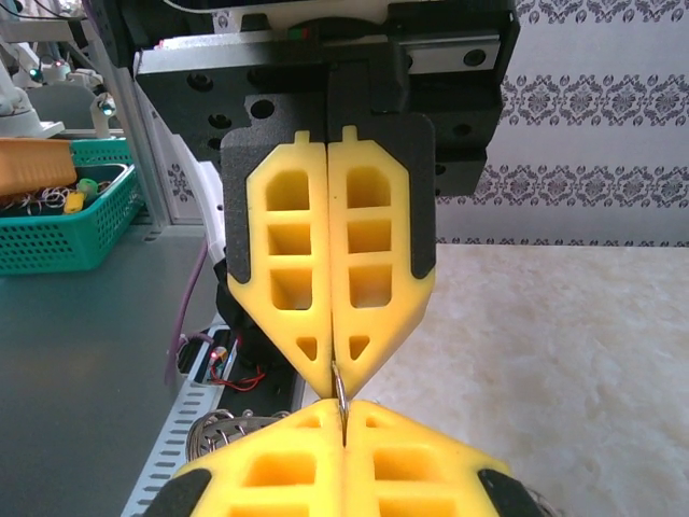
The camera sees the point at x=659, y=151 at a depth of 64 centimetres.
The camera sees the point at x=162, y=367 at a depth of 47 centimetres.
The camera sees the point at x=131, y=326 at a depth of 52 centimetres.
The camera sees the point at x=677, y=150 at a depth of 64 centimetres.
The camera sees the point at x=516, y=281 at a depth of 59 centimetres.
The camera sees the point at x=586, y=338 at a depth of 49 centimetres.
